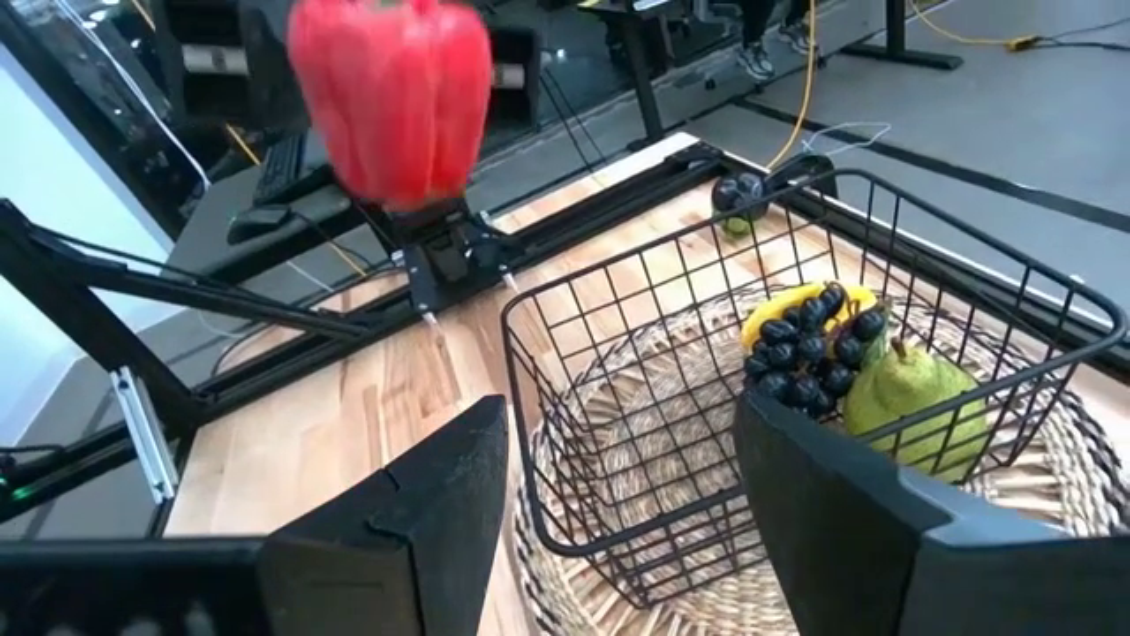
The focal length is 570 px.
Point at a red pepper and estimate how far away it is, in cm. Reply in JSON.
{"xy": [391, 60], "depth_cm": 20.5}
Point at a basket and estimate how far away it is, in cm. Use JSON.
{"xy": [661, 391], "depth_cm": 48.1}
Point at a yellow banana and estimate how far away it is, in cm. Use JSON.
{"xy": [790, 297], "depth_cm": 41.1}
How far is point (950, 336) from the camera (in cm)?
42.6
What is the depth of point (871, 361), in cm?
35.7
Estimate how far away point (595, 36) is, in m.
3.302
